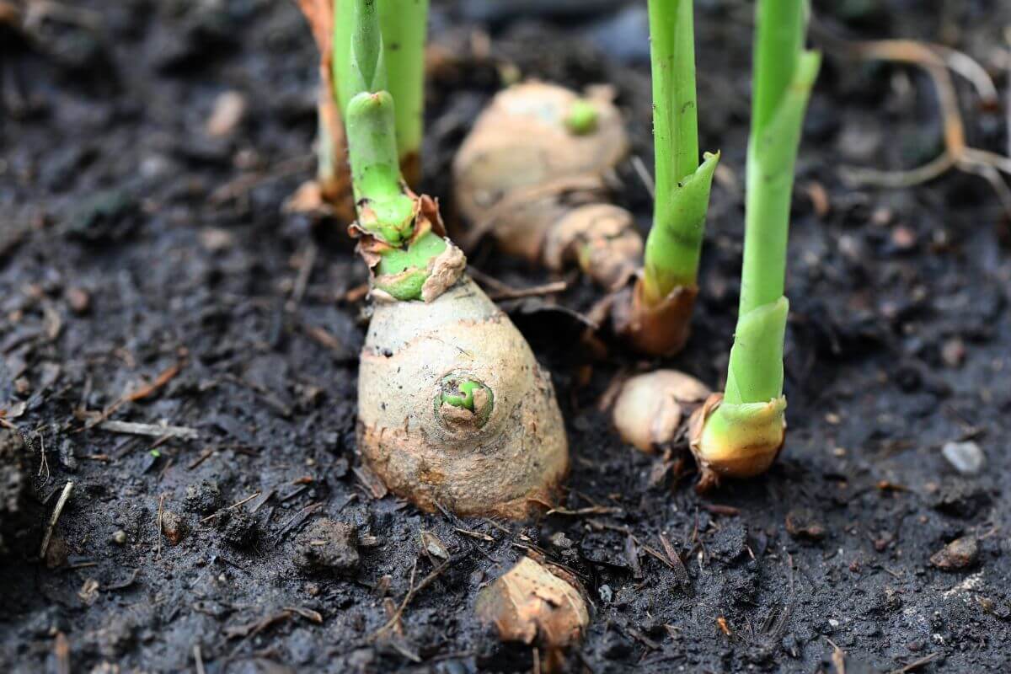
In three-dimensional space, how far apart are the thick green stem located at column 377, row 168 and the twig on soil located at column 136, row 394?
roughly 6.5cm
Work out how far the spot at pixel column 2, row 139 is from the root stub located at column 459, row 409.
roughly 16.0cm
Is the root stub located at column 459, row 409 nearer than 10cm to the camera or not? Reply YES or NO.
NO
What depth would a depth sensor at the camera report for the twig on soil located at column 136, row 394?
roughly 28.7cm
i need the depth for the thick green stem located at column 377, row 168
roughly 27.8cm
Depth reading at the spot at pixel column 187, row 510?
roughly 26.3cm
